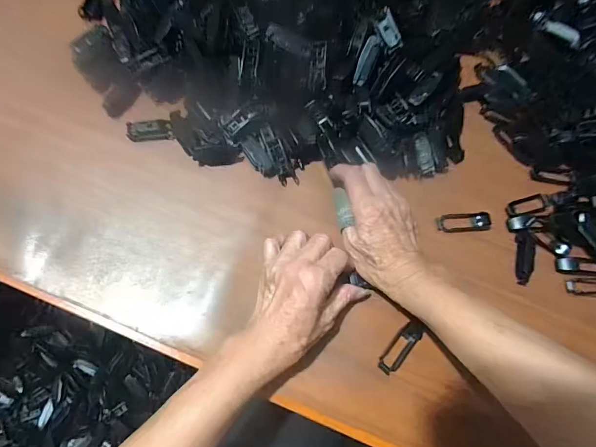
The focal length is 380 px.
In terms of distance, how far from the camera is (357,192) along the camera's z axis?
1.180 feet

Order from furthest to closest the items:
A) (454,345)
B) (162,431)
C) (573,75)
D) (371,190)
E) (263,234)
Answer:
(573,75)
(263,234)
(371,190)
(454,345)
(162,431)

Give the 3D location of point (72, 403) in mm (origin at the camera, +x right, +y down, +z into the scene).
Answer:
(-418, 335, 675)

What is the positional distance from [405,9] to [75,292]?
0.46 meters

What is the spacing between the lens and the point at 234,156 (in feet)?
1.35

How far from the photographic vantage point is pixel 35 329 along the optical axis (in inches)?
27.37

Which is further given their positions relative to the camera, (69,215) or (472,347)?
(69,215)

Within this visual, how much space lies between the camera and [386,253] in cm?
34.7

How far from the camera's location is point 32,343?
2.268 ft

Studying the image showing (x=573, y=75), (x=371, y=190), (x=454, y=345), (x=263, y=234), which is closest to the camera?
(x=454, y=345)

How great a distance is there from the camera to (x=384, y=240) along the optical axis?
34.8cm

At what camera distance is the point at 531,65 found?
1.673ft

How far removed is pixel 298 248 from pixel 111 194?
208 mm

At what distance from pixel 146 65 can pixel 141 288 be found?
0.818ft

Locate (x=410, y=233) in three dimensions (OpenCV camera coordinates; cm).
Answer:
(10.6, 0.9, 36.2)

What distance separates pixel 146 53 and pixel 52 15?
0.18 meters

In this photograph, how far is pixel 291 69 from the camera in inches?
15.28

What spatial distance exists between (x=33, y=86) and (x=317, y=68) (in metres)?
0.33

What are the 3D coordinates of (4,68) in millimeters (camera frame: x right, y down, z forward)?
(-348, -184, 427)

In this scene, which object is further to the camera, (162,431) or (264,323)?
(264,323)

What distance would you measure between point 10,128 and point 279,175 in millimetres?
299

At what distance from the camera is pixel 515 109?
1.573ft

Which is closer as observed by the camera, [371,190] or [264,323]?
[264,323]
